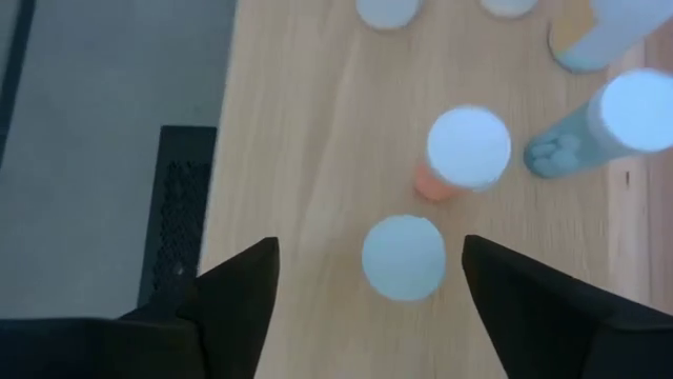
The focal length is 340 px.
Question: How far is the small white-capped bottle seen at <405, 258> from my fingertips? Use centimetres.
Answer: 1.2 cm

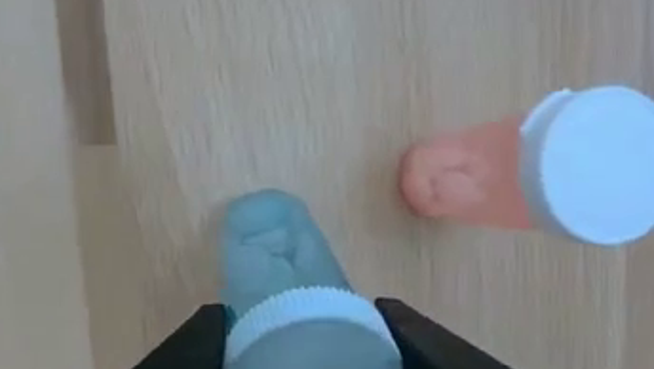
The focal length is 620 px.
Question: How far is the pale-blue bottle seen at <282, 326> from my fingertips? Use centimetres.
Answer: 2.7 cm

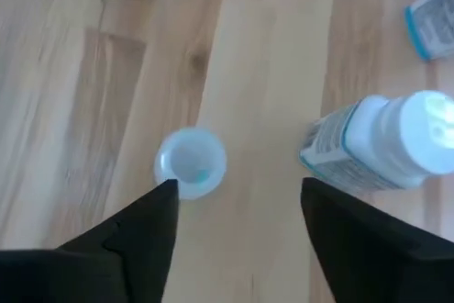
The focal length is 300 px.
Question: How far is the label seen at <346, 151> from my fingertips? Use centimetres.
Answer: 8.0 cm

